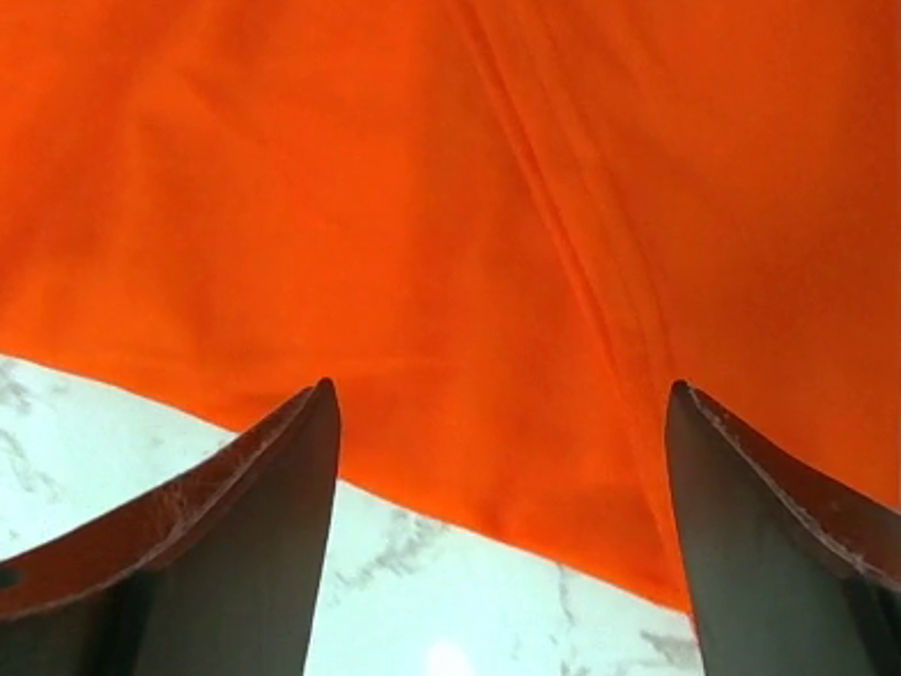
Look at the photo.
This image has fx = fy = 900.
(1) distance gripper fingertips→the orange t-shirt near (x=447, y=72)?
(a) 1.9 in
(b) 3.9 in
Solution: b
